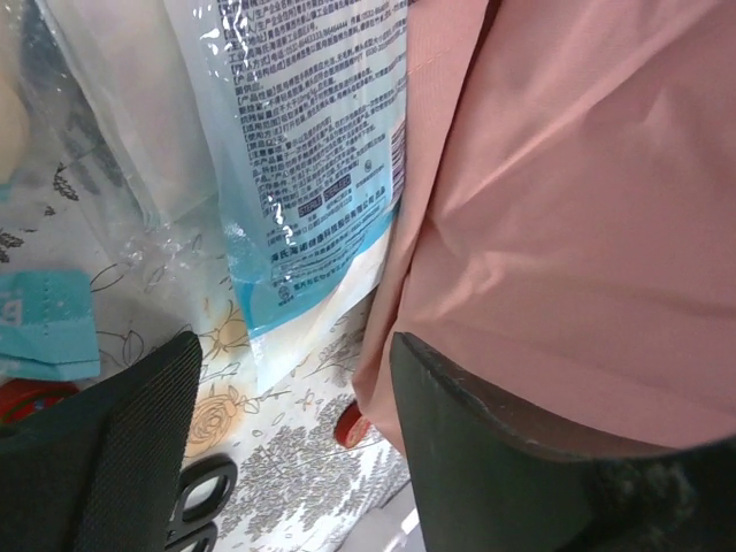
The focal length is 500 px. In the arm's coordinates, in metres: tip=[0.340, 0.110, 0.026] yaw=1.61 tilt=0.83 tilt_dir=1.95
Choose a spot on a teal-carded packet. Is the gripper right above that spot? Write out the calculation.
Teal-carded packet: pixel (9, 322)
Where the gripper would land: (278, 332)
Gap right in the image ≈ -0.064 m
Gap up in the image ≈ 0.037 m
Image right, in the arm's axes = (cos(yaw), sin(yaw)) = (cos(1.61), sin(1.61)) = (-0.039, 0.999)
Image up, in the arm's axes = (-sin(yaw), cos(yaw)) = (-0.999, -0.039)
Move = gap right × image right + gap up × image up = -0.064 × (-0.039, 0.999) + 0.037 × (-0.999, -0.039) = (-0.034, -0.065) m
New position = tip + move = (0.340, 0.110) + (-0.034, -0.065) = (0.306, 0.045) m
Length of the move = √((-0.034)² + (-0.065)²) = 0.073 m
Lined up (within 0.02 m)? 0.073 ≥ 0.02, so no
